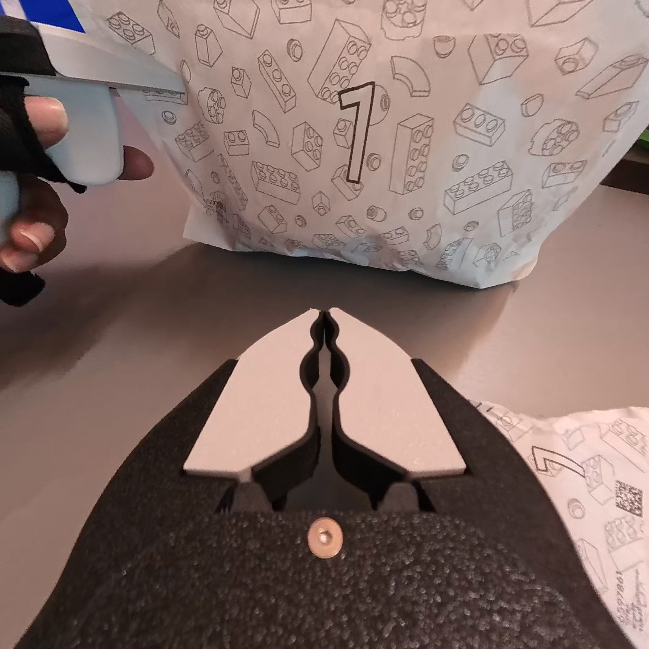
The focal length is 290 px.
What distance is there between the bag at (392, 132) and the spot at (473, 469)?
12.0 cm
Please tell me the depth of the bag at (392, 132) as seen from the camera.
11.8 cm
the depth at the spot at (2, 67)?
11.2 cm
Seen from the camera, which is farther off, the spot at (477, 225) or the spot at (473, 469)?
the spot at (477, 225)
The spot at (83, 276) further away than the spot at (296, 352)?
yes
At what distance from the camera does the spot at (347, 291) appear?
20.7 cm
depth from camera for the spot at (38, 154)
12.4 cm
